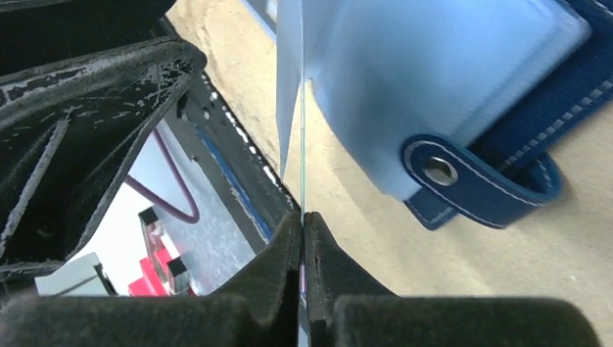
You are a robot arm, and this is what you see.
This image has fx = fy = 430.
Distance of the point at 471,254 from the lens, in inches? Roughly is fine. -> About 6 in.
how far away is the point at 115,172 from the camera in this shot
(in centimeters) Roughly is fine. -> About 13 cm.
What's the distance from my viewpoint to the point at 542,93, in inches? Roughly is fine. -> About 4 in.
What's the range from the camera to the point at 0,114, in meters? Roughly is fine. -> About 0.09 m.
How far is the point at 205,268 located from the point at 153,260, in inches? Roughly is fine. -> About 14 in.
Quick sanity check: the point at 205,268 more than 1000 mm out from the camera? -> No.
